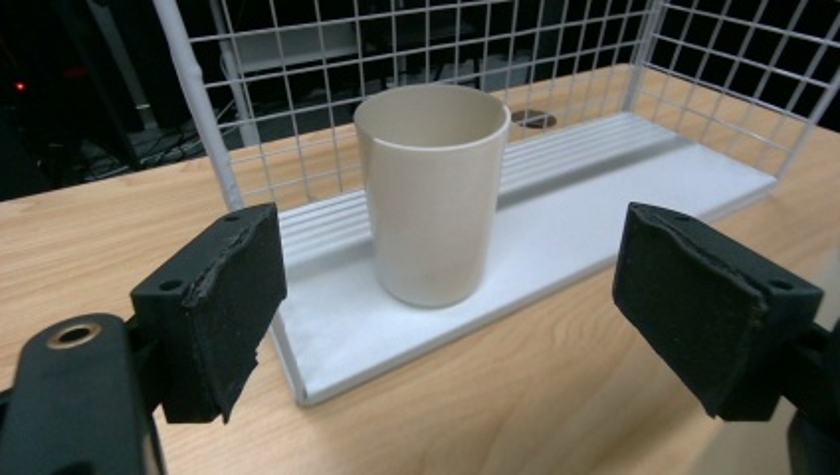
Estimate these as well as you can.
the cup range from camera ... 235 millimetres
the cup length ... 117 millimetres
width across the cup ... 61 millimetres
